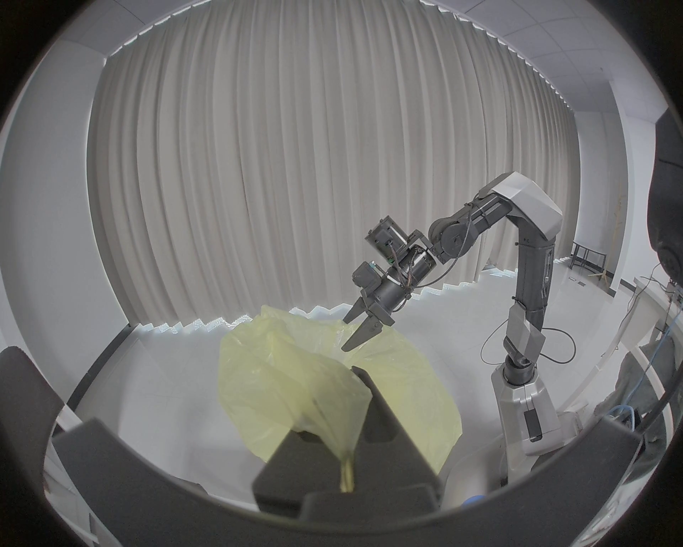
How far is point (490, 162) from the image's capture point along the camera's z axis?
3.464 feet

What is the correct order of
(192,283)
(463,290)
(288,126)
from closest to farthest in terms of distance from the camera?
(288,126)
(192,283)
(463,290)

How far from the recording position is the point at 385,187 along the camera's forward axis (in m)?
1.12

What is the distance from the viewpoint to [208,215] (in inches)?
40.25

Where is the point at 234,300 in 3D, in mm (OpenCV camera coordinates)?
(-828, 191, 1282)

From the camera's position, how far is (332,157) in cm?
103.5

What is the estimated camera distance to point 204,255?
1064 millimetres

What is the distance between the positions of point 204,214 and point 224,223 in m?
0.17

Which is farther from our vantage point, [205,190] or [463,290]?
[463,290]

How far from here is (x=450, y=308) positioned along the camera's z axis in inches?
53.04

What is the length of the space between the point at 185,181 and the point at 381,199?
130.0 centimetres

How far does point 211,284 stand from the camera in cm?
115.2

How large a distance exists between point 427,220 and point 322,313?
1.06m

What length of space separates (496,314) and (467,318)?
11.17 inches

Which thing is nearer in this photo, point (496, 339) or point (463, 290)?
point (496, 339)

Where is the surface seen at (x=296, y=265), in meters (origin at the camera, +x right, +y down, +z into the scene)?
(-0.318, -0.071, 1.237)

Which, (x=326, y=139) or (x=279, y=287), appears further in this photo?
(x=279, y=287)

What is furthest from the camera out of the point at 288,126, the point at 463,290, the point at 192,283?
the point at 463,290

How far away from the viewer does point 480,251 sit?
4.878 ft

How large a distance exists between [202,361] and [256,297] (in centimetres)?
59.0

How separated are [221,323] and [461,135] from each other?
236.2 cm

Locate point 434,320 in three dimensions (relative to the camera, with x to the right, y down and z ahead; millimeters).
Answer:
(672, 329, 1253)

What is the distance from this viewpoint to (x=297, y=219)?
113.2 cm
